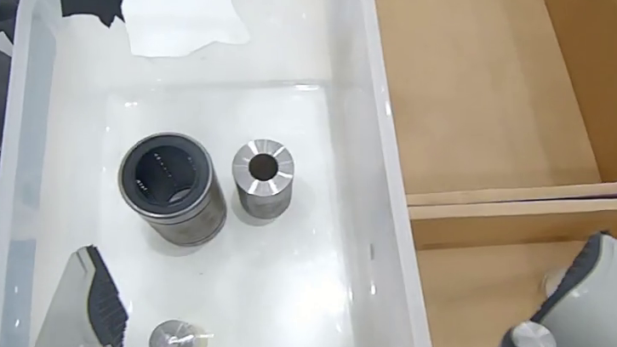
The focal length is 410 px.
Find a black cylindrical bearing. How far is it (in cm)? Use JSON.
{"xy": [165, 179], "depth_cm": 26.4}
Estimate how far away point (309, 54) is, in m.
0.296
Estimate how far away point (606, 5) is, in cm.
31.2
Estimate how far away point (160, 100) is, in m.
0.308
